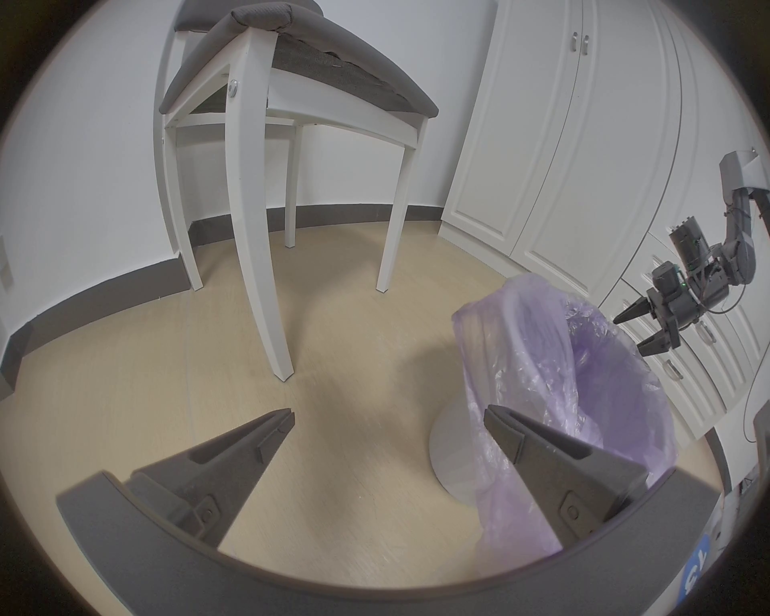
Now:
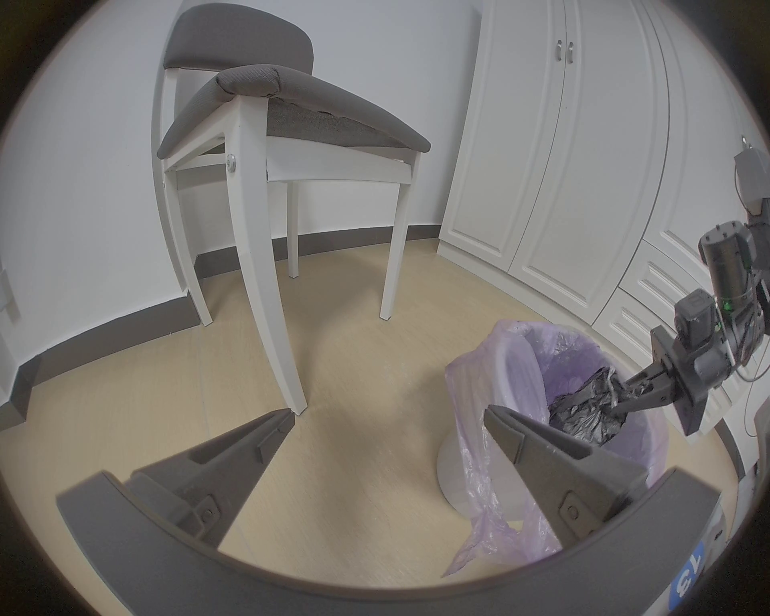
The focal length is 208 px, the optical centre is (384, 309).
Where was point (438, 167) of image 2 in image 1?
[444, 151]
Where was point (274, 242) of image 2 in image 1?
[270, 211]
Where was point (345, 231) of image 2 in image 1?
[345, 205]
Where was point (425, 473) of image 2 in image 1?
[416, 450]
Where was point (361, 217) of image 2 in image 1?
[362, 192]
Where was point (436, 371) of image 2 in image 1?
[432, 346]
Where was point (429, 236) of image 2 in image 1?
[431, 218]
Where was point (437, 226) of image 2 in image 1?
[440, 209]
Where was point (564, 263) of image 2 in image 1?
[567, 251]
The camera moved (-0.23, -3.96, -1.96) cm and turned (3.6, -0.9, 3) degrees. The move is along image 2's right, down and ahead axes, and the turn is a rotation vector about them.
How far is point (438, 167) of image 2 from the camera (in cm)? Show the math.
In image 1: (444, 151)
Lens distortion: too large to triangulate
Estimated depth: about 100.2 cm
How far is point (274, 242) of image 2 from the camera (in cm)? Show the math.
In image 1: (270, 211)
Lens distortion: too large to triangulate
Estimated depth: about 73.0 cm
